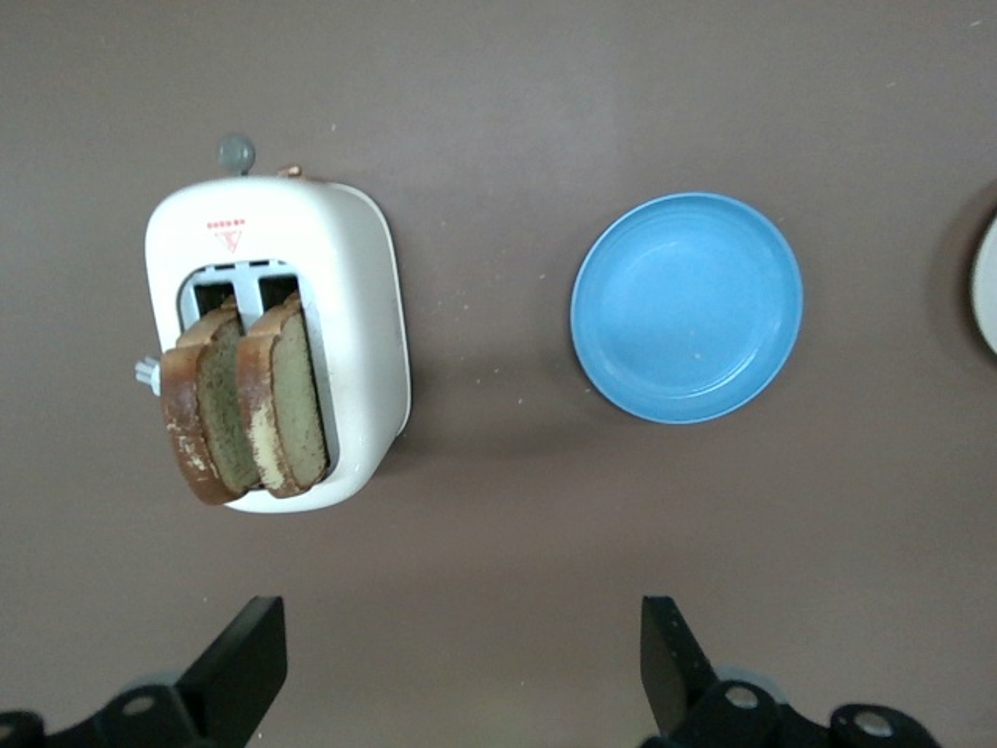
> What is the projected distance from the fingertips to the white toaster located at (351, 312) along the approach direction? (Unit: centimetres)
23.3 cm ahead.
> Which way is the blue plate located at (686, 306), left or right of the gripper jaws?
Right, as far as I can tell.
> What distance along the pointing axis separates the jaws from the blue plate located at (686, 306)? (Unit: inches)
About 14.9 in along the axis.
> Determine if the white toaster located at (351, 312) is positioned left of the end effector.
yes
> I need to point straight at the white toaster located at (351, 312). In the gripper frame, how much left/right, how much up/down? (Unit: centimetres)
It's 8.8 cm to the left and 8.6 cm up in the gripper's frame.
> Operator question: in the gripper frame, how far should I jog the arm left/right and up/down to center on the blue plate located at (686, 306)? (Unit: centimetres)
The in-plane displacement from the gripper axis to the blue plate located at (686, 306) amounts to 17.1 cm to the right and 9.5 cm up.
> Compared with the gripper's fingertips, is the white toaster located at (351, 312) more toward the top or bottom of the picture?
The white toaster located at (351, 312) is closer to the top edge than the gripper's fingertips.
